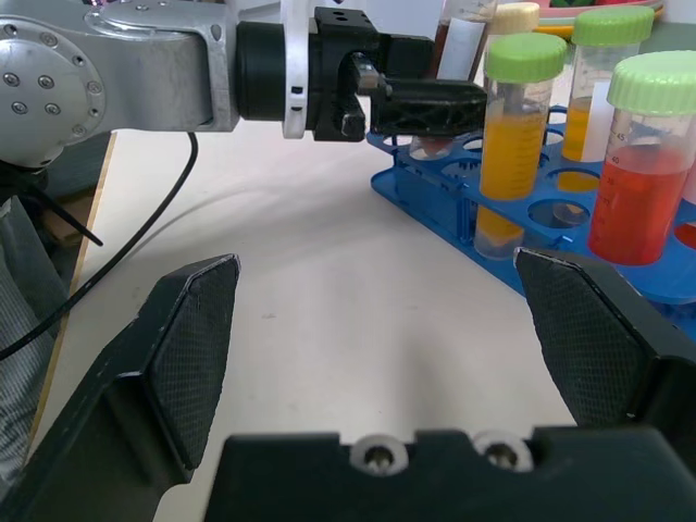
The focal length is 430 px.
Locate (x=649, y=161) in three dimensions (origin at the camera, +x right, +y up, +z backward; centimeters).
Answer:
(10.8, 3.5, -15.0)

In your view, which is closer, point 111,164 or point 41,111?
point 41,111

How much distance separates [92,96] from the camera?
7.10 inches

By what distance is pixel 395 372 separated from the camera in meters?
0.20

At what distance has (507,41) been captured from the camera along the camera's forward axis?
190 millimetres

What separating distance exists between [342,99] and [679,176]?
0.14 meters

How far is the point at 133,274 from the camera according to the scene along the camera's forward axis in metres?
0.29

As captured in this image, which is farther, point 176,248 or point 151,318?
point 176,248

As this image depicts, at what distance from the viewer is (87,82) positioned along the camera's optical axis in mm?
176

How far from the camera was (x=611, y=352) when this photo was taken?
6.7cm

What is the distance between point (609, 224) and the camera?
0.559ft

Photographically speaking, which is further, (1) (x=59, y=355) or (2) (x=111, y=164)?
(2) (x=111, y=164)

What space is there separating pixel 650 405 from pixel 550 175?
0.21m

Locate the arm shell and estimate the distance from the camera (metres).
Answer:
(109,70), 0.177 metres

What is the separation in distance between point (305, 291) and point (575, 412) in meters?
0.18

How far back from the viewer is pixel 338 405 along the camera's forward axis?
186 millimetres

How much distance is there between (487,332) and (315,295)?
0.10 m

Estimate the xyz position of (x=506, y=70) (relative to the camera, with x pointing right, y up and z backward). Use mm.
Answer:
(69, 81, -182)
